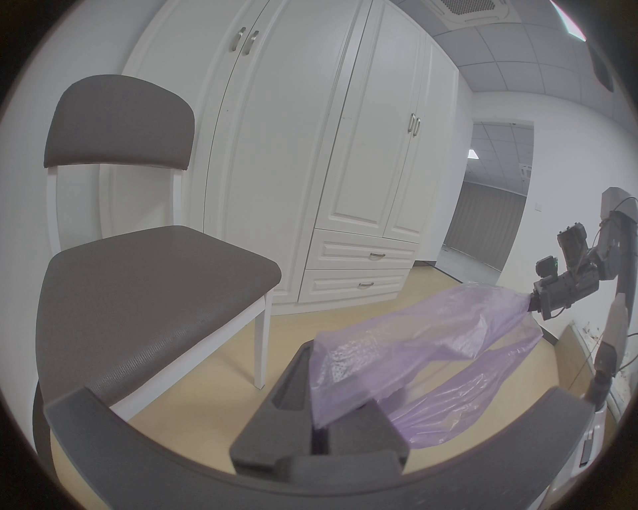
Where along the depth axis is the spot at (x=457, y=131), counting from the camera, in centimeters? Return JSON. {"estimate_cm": 153.1}
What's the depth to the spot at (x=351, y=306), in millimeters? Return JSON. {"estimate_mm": 1001}
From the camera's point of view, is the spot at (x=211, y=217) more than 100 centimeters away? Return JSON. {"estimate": false}
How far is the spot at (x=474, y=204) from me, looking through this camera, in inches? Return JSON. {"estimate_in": 180.0}
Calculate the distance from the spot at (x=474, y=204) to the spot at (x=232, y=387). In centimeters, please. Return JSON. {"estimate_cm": 738.7}
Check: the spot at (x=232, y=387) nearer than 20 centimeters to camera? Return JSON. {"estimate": false}
